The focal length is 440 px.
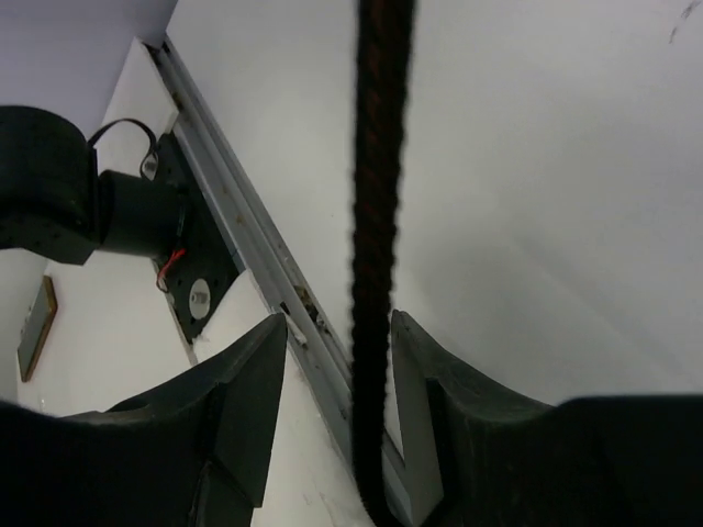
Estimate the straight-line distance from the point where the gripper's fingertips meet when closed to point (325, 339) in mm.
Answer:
89

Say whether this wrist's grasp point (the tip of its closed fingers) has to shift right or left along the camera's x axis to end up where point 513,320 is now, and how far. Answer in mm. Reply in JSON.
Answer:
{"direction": "right", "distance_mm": 66}

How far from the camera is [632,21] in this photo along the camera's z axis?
147mm

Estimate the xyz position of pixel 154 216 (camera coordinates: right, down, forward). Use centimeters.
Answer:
(-14.8, -3.7, 32.0)

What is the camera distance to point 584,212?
151 mm

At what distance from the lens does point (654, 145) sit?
13.9 centimetres

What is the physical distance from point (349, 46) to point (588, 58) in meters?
0.137

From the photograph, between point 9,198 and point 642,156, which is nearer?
point 642,156

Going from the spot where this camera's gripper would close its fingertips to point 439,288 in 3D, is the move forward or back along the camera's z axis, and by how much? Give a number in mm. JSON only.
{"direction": "forward", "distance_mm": 40}

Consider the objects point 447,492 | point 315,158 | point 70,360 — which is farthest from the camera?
point 70,360

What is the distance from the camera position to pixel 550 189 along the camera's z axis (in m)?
0.160

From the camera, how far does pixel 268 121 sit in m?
0.297

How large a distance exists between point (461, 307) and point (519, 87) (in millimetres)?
92

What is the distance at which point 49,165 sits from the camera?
0.262m

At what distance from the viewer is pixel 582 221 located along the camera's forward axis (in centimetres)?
15.1

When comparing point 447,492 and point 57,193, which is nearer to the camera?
point 447,492

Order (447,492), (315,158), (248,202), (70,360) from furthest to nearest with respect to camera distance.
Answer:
(70,360)
(248,202)
(315,158)
(447,492)

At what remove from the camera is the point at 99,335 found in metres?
0.497

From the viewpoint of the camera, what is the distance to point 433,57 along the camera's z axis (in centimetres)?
20.5

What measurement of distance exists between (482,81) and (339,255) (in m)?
0.108

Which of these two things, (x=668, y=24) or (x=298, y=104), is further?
(x=298, y=104)

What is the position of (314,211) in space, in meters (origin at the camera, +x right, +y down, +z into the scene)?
(-0.023, -0.032, 0.253)

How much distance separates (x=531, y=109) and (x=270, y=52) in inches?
8.19

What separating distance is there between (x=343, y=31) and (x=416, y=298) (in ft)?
0.545

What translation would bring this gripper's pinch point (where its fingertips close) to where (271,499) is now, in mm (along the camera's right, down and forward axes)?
(-15, 38, -44)

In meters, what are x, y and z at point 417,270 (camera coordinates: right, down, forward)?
(0.029, 0.002, 0.198)

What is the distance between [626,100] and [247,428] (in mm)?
156
